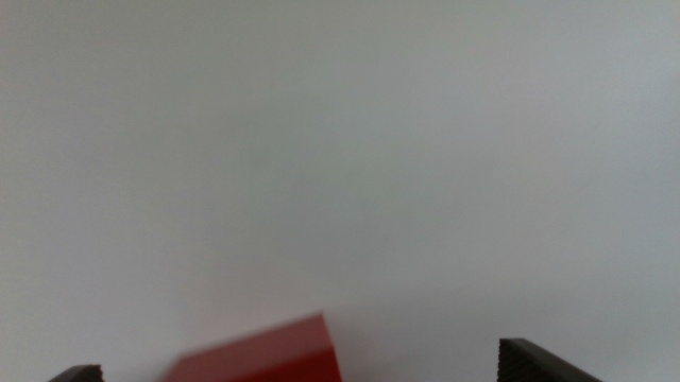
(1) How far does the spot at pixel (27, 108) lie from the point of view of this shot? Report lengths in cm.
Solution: approx. 16.8 cm
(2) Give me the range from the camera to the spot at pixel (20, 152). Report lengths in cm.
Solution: approx. 17.0 cm
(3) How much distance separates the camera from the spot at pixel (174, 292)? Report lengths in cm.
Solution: approx. 17.3 cm
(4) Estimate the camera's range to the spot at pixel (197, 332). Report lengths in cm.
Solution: approx. 17.4 cm
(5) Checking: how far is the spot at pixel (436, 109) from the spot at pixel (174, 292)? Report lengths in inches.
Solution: approx. 4.4 in
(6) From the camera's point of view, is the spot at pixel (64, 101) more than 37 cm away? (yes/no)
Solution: no
